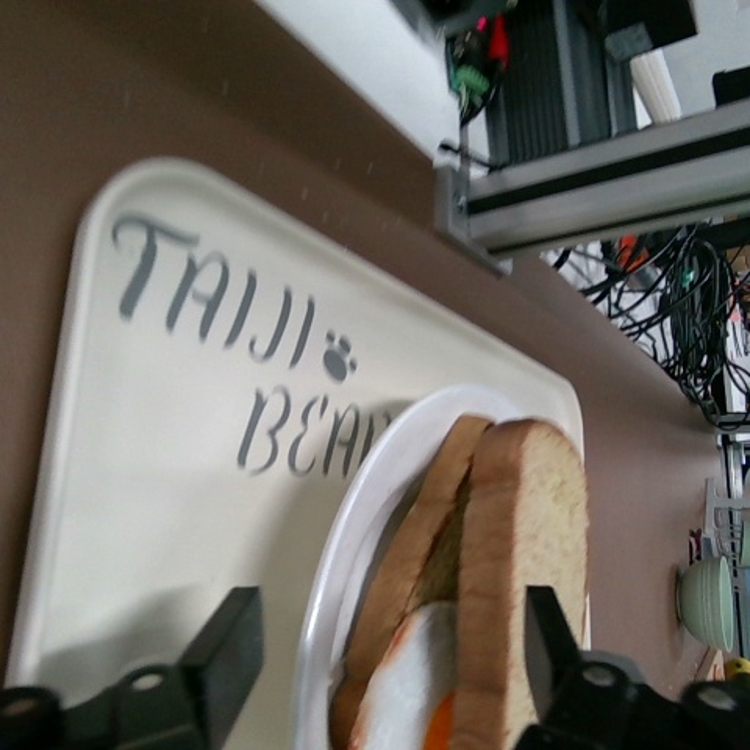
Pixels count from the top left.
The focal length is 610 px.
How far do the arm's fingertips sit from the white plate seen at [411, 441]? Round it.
About 3 inches straight-line.
